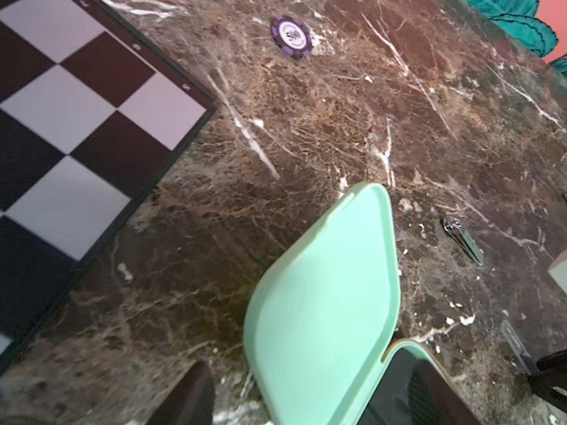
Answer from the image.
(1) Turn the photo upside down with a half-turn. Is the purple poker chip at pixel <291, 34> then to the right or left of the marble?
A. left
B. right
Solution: B. right
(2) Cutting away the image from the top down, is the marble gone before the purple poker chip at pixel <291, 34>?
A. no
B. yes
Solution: A. no
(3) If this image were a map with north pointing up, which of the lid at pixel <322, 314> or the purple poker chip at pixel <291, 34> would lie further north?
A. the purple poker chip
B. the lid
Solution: A. the purple poker chip
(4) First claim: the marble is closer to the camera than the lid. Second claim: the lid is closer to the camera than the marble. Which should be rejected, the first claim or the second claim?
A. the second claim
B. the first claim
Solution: B. the first claim
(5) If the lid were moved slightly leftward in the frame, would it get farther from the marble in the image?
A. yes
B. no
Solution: A. yes
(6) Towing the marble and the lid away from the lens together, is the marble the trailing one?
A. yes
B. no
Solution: B. no
